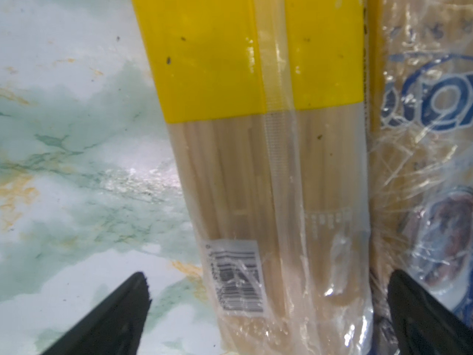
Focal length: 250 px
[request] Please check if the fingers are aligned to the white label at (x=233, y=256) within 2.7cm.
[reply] Yes
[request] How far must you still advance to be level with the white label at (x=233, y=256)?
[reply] Something like 7mm.
